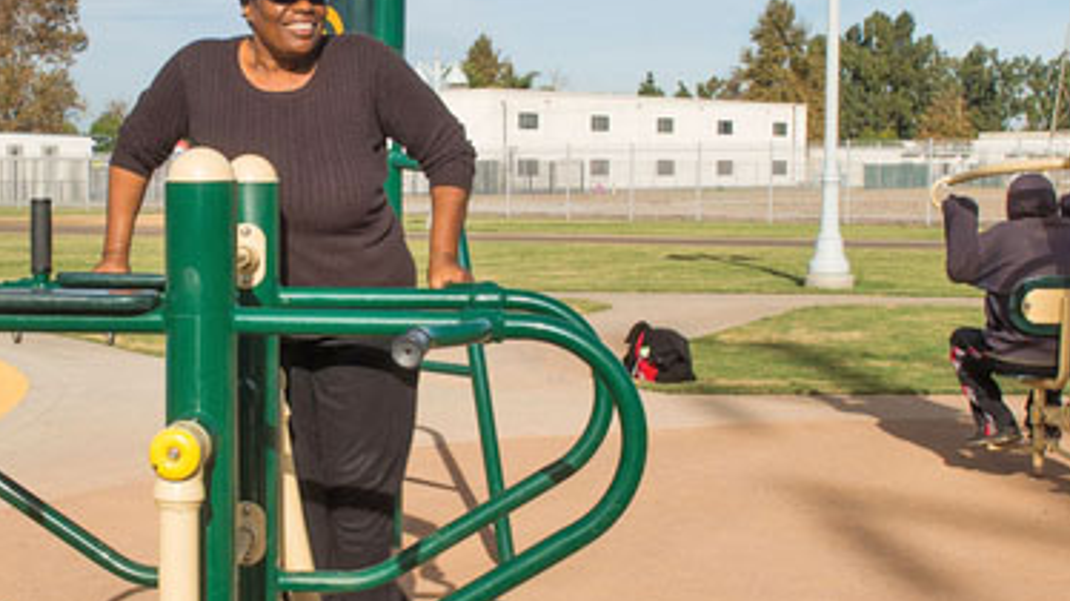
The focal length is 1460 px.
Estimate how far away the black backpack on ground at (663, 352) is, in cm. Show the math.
Edge pixels: (621, 357), (693, 357)
True span ~ 32.4 cm
Span in pixels = 693 - 621 = 72 px
Depth = focal length * true span / span in pixels = 1460 * 32.4 / 72 = 657.0 cm
